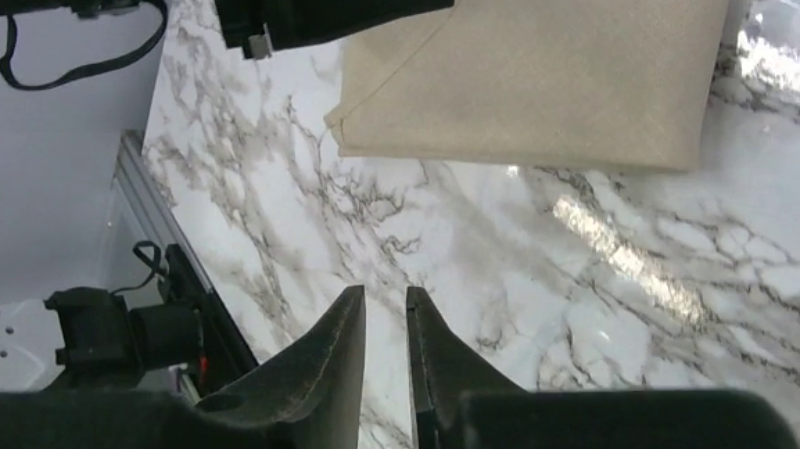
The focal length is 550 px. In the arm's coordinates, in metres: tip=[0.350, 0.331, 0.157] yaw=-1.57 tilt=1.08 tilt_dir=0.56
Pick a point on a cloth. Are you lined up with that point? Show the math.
Cloth: at (571, 54)
Going straight down, the gripper lands at: (609, 261)
Error right in the picture ~ -0.013 m
Error up in the picture ~ 0.095 m
Picture right, in the arm's axes = (cos(yaw), sin(yaw)) = (cos(-1.57), sin(-1.57)) = (0.001, -1.000)
Picture up, in the arm's axes = (-sin(yaw), cos(yaw)) = (1.000, 0.001)
Move = error right * picture right + error up * picture up = -0.013 * (0.001, -1.000) + 0.095 * (1.000, 0.001) = (0.095, 0.013) m
Target = tip + move = (0.350, 0.331) + (0.095, 0.013) = (0.445, 0.344) m
Length of the move = sqrt(0.095**2 + 0.013**2) = 0.096 m
Lined up (within 0.02 m)? 0.096 >= 0.02, so no
